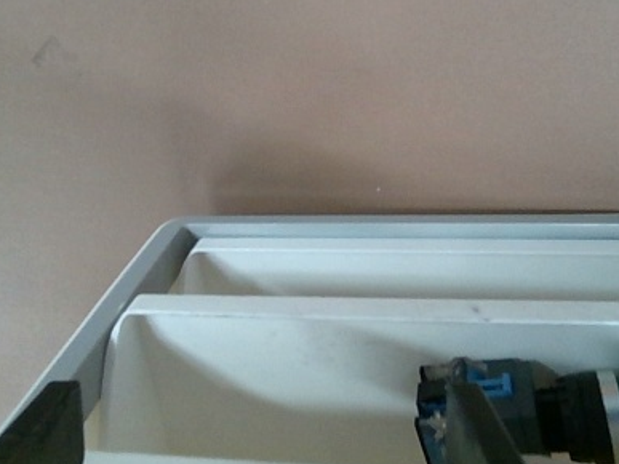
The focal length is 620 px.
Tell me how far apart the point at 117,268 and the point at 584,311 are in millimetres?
245

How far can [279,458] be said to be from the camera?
0.844ft

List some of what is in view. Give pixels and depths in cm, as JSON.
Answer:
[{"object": "green-capped button", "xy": [587, 416], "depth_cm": 19.9}]

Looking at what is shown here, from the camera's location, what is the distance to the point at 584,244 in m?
0.271

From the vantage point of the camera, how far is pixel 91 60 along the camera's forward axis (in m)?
0.296

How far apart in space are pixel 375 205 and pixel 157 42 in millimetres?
130

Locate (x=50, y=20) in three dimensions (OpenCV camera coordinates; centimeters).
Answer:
(-12.5, -10.2, 29.0)

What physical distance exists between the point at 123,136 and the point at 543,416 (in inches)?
8.98

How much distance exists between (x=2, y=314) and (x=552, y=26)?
350 mm

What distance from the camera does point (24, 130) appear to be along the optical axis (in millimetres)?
322

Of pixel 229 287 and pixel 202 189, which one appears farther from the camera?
pixel 202 189

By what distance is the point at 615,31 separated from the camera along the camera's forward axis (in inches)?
9.64

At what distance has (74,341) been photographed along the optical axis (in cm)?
22.5

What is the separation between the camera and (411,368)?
9.05 inches

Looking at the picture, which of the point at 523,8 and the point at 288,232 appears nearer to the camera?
the point at 523,8

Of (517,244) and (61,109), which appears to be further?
(61,109)

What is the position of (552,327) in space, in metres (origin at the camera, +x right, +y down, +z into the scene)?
(0.081, 0.031, 0.210)

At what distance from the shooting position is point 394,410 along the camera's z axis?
23.7 cm
